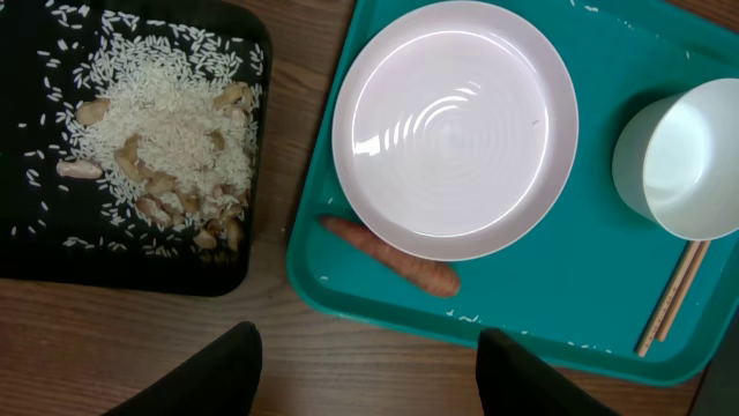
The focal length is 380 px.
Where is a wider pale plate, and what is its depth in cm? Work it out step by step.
Pixel: (455, 116)
Edge pixels: (333, 131), (577, 131)
Apparent size = 577 - 333 = 244 px
Actual size ≈ 18.8 cm
Depth = focal length * actual size / apparent size = 380 * 18.8 / 244 = 29.3 cm
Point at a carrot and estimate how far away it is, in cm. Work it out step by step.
Pixel: (430, 273)
Edge pixels: (325, 227), (459, 288)
Apparent size = sqrt((459 - 325)^2 + (288 - 227)^2) = 147 px
Actual size ≈ 11.6 cm
Depth = focal length * actual size / apparent size = 380 * 11.6 / 147 = 30.0 cm
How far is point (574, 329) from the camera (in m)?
0.347
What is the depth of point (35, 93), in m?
0.250
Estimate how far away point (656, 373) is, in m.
0.360
